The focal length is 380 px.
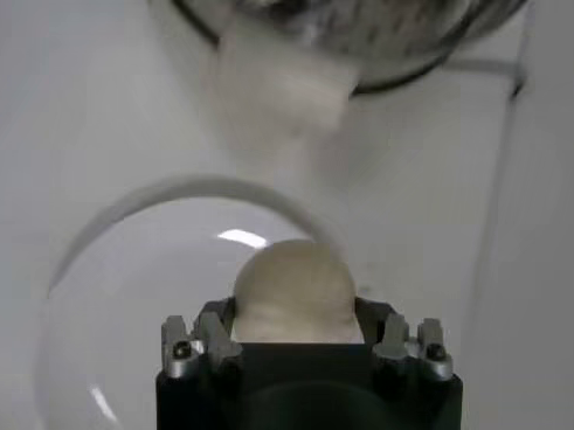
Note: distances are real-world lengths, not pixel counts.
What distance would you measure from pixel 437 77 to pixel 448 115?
51mm

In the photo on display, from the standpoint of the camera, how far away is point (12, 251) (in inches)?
14.55

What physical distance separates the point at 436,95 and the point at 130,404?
1.706 feet

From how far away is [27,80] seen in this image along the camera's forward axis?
37.5 cm

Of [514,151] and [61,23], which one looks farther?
[514,151]

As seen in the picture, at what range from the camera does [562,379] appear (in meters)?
0.486

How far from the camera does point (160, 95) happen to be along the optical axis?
0.410 meters

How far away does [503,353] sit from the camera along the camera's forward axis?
0.472 m

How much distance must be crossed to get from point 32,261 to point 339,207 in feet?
1.106

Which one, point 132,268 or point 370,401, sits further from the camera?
point 132,268

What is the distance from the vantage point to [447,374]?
0.145 meters

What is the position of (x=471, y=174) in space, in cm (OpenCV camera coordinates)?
(25.0, -5.4, 52.3)

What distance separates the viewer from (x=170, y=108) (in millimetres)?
412

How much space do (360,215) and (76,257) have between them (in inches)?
12.66

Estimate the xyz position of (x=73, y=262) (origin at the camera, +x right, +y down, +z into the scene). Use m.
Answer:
(-0.215, 0.048, 0.378)

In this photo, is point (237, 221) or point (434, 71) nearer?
point (237, 221)

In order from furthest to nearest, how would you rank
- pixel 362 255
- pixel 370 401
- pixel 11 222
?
1. pixel 362 255
2. pixel 11 222
3. pixel 370 401

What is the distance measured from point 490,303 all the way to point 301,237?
0.255m

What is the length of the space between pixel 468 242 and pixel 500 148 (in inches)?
5.36

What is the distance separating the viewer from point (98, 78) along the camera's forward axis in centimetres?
39.3

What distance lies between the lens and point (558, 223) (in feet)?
1.629

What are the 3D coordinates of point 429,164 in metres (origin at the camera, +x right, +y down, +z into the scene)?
(0.186, -0.066, 0.504)

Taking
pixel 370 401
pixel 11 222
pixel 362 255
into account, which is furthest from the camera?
pixel 362 255
